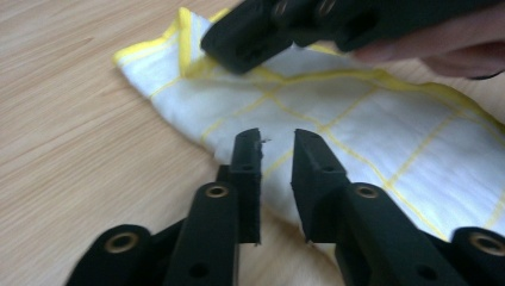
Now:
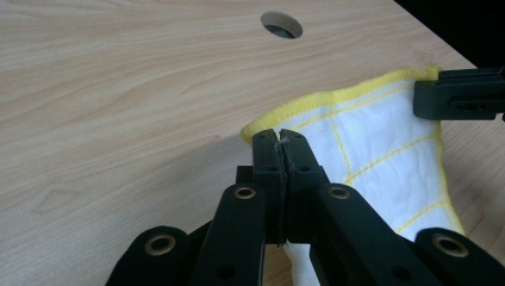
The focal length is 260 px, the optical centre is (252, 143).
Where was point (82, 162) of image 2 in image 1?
out of view
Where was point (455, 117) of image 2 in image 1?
moved
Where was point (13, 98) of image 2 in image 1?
out of view
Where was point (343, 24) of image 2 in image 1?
out of view
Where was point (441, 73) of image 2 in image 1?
moved
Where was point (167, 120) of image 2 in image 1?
[39, 37]
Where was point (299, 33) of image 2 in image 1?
out of view
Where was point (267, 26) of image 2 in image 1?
out of view
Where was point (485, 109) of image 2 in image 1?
moved
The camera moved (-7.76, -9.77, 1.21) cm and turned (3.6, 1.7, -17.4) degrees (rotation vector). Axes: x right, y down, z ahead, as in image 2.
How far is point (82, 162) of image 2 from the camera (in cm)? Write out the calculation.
Match in image 1: out of view, so can't triangulate
Estimated depth ≈ 15.4 cm
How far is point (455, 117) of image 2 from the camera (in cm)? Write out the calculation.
Match in image 1: it moved, so can't triangulate
Estimated depth ≈ 14.7 cm
